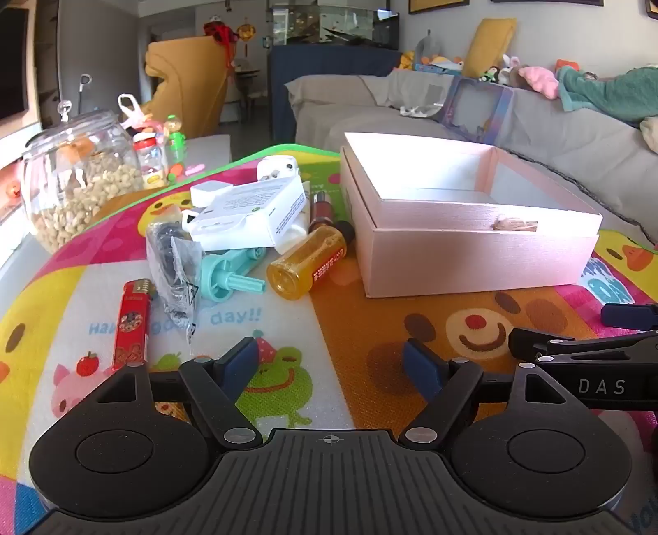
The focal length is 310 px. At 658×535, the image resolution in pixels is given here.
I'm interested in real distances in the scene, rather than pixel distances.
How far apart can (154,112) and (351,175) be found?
1.88 metres

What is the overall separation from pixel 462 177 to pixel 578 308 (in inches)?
8.75

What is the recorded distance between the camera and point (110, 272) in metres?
0.21

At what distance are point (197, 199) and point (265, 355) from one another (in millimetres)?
214

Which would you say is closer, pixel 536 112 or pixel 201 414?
pixel 201 414

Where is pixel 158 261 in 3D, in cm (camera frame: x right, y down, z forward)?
(-11.2, -0.7, 17.8)

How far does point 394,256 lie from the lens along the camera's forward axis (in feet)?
0.59

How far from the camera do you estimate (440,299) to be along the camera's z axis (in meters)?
0.20

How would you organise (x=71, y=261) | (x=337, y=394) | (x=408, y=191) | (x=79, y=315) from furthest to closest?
(x=408, y=191), (x=71, y=261), (x=79, y=315), (x=337, y=394)

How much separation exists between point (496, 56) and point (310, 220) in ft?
4.73

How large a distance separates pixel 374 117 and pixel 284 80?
99.5 cm

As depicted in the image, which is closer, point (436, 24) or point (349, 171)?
point (349, 171)

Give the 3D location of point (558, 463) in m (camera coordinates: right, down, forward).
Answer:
(0.047, 0.039, 0.040)

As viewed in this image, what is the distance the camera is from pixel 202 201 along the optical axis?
0.992ft

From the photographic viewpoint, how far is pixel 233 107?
11.046 ft

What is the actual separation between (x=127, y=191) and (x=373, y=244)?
494 mm

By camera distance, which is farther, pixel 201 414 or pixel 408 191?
pixel 408 191

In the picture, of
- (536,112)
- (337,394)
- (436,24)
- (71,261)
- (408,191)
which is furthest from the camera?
(436,24)

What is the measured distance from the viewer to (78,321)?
165 mm

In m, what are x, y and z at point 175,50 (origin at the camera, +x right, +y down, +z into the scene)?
(-0.891, -1.277, 1.264)

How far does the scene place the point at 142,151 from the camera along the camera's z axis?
1.994 feet

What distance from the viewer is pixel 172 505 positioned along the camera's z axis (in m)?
0.04

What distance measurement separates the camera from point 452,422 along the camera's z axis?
2.46 inches
